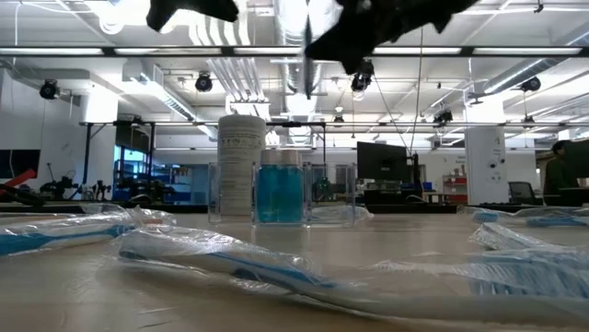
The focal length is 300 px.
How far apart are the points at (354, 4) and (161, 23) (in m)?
0.275
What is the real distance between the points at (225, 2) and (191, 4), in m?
0.040
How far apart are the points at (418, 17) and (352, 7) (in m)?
0.095
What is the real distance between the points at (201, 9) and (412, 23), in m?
0.292
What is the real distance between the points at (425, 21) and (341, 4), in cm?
12.7
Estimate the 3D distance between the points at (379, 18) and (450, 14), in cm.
14.7
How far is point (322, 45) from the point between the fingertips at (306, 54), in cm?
2.7
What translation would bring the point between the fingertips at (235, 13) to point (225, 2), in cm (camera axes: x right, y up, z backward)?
-0.7, 0.0, 2.7
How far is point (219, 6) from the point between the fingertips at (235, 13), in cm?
3.0
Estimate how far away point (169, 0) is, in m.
0.292
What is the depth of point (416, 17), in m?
0.425
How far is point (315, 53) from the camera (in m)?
0.427
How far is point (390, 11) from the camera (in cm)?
34.9
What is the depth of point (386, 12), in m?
0.349
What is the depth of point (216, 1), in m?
0.370
